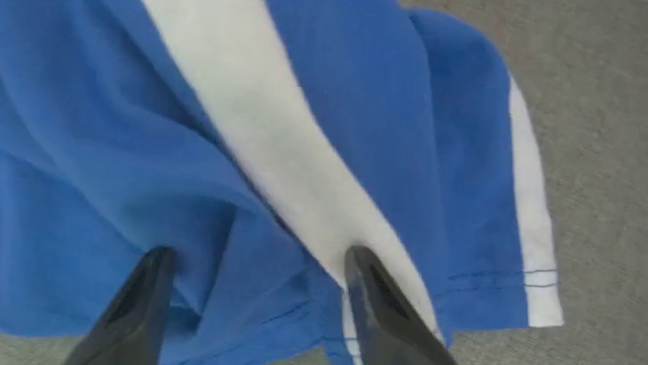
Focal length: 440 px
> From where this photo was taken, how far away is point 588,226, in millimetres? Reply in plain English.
The camera is separated from point 588,226 by 181 mm.
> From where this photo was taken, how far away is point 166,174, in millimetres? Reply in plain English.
The camera is separated from point 166,174 by 92 mm.
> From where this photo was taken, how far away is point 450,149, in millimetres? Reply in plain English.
The camera is separated from point 450,149 by 158 mm.
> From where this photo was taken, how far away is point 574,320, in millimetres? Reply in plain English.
The camera is separated from point 574,320 by 173 mm.
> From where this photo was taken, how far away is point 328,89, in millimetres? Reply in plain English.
The camera is separated from point 328,89 by 114 mm.
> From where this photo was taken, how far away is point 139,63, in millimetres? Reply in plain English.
The camera is separated from point 139,63 by 94 mm.
